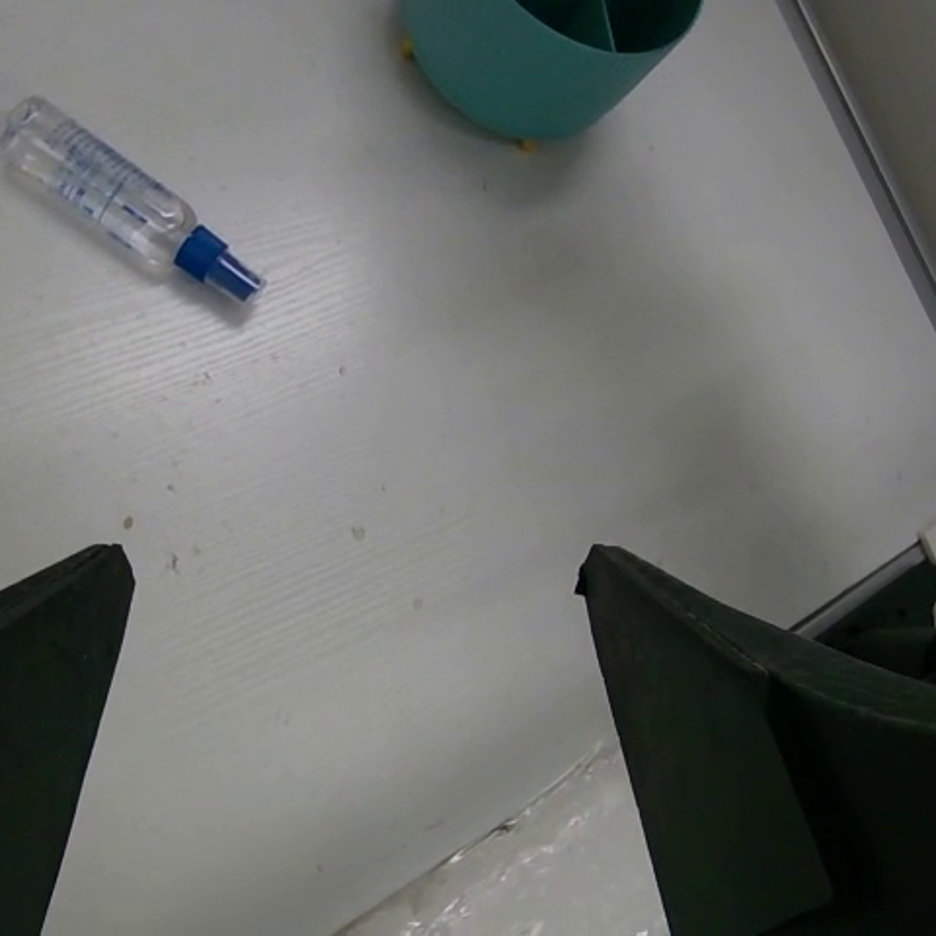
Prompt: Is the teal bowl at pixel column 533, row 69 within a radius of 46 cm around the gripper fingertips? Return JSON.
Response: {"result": true}

